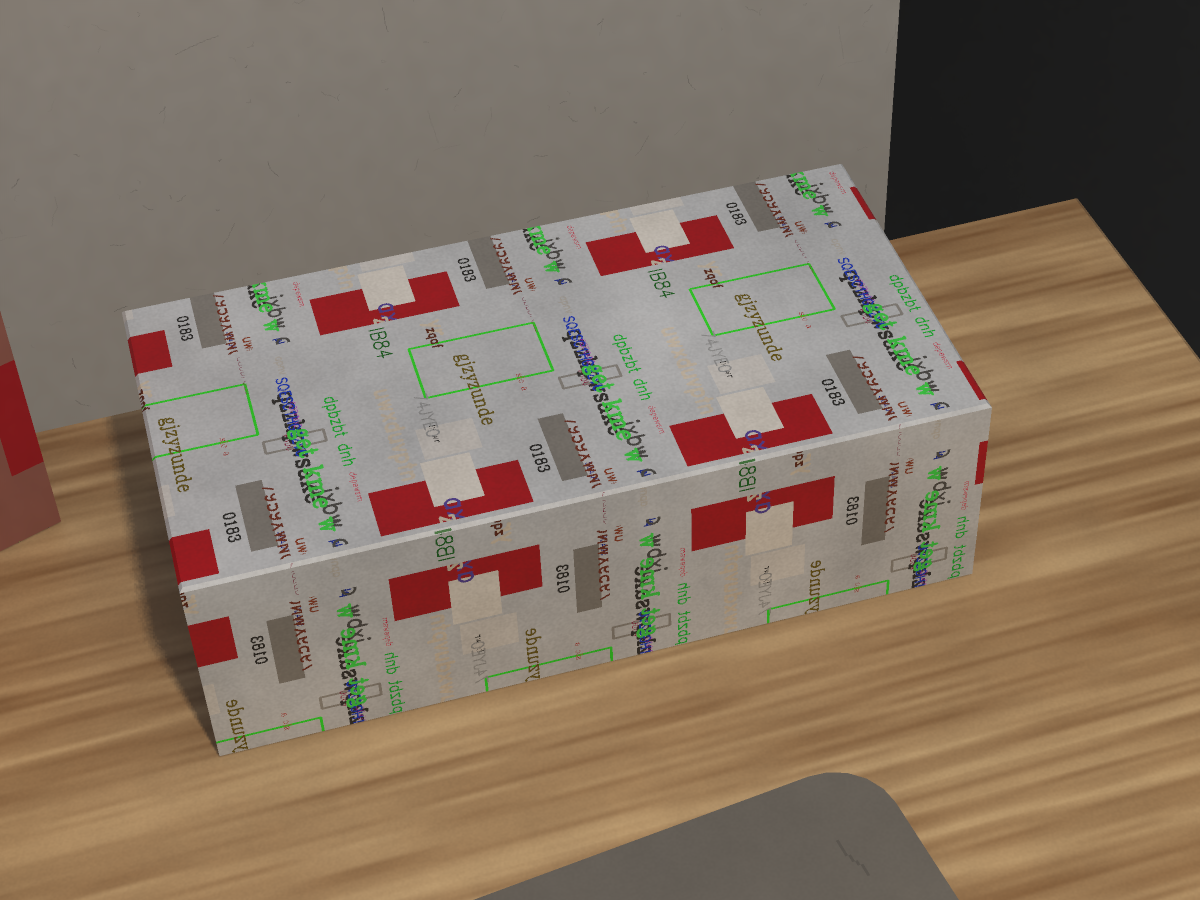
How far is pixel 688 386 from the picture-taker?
0.507 meters

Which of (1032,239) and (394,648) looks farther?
(1032,239)

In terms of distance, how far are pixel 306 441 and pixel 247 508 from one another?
2.3 cm

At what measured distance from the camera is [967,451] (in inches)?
19.99

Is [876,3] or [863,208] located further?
[876,3]

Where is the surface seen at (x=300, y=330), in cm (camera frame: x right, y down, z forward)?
(-7.0, -2.8, 52.6)

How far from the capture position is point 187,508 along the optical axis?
19.09 inches

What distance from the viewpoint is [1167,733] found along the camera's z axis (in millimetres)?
502

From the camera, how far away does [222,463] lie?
1.622 ft

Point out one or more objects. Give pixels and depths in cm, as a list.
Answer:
- box (551,451): 49.4 cm

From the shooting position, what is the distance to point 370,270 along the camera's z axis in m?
0.541

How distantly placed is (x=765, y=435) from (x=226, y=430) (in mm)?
121

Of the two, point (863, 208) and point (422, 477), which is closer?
point (422, 477)

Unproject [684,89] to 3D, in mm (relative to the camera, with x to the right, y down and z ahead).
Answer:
(29, -124, 771)

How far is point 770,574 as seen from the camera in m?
0.517

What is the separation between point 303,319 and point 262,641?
0.278ft

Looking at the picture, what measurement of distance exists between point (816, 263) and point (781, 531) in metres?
0.070

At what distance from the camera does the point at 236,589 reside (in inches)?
18.57
